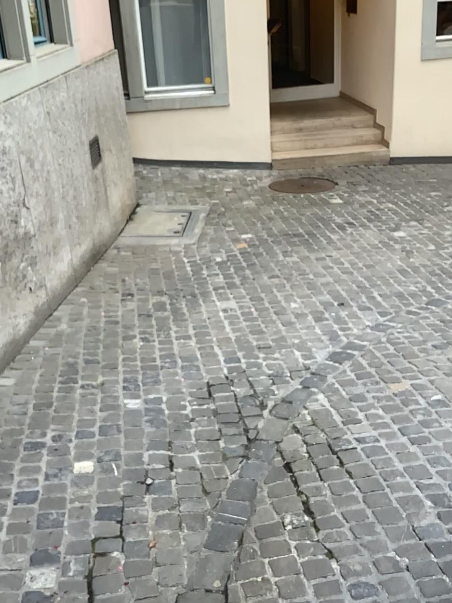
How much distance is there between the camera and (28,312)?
14.6 ft

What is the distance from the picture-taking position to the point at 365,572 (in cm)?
239

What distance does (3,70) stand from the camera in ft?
15.1

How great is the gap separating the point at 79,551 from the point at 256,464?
0.84 metres

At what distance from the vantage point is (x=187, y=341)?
4.40 m

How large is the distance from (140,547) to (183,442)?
75cm

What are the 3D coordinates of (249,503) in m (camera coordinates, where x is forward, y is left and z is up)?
(2.84, -0.09, -0.75)

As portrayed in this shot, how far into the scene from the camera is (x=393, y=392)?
371cm

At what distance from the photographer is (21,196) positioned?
176 inches

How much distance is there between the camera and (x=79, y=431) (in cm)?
339

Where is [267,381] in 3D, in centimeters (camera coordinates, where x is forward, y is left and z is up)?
(388, -21, -40)

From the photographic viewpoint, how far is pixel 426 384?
3.78 meters

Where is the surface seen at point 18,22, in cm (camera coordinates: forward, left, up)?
(488, 130, 173)

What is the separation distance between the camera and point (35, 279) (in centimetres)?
463
